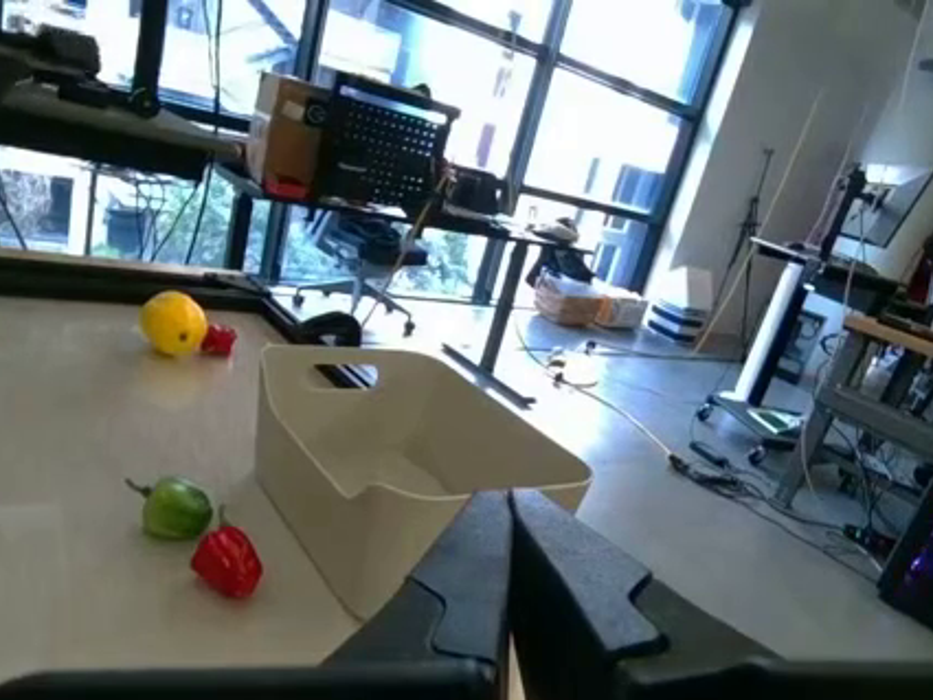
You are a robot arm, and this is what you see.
**Question:** What movement along the gripper's own three axes takes its tips to the red pepper seen at x=225, y=558 in centimetres? Return JSON. Count left and up and forward as positive.
**Answer:** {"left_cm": 12.0, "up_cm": -13.9, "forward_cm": 19.9}

**Question:** Gripper needs to go left or right to reach the white basket seen at x=380, y=453? Return JSON.
**Answer:** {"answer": "left"}

**Question:** Tell me how much farther the gripper must advance to line up with the white basket seen at x=380, y=453. I need it in centimetres. Return JSON.
**Answer:** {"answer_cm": 38.5}

